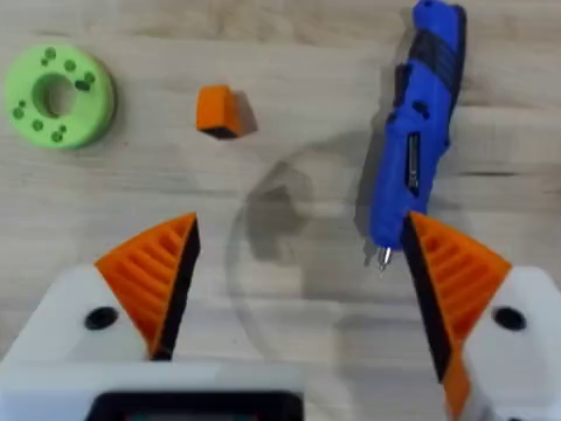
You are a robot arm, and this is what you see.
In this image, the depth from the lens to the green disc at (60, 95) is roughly 38.0 centimetres.
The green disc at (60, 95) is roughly 9.2 centimetres across.
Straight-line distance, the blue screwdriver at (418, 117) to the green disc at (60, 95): 31.1 centimetres.
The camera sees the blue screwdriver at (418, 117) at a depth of 34.0 centimetres.
